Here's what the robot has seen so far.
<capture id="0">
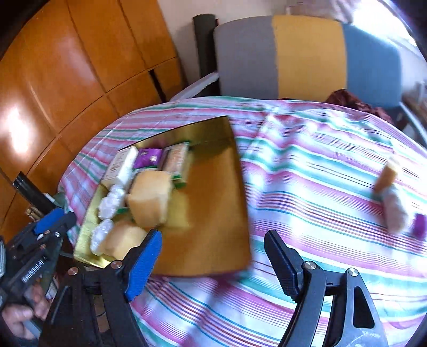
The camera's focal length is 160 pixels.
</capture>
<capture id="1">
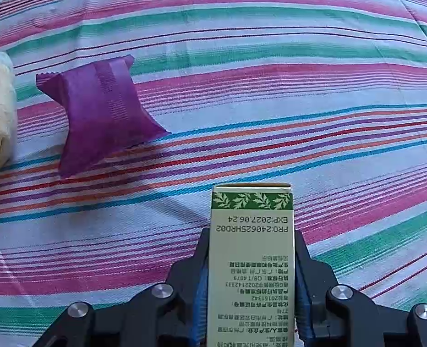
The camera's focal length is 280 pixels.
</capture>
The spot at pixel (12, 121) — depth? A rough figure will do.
124 millimetres
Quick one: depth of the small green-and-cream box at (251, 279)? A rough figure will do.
90 millimetres
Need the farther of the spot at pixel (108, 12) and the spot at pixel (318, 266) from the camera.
the spot at pixel (108, 12)
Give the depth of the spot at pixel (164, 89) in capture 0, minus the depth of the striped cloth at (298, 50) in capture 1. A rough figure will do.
909 millimetres
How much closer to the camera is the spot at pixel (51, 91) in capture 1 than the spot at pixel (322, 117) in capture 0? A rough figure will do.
179 millimetres
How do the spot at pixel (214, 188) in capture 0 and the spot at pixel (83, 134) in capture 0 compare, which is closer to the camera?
the spot at pixel (214, 188) in capture 0
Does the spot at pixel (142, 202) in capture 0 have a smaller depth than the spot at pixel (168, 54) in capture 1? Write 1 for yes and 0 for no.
0
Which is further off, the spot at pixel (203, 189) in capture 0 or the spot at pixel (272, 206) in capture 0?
the spot at pixel (203, 189) in capture 0
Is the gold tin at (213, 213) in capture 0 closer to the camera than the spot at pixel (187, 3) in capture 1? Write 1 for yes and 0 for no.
0
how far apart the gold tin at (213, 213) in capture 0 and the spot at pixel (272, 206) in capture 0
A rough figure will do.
83 millimetres
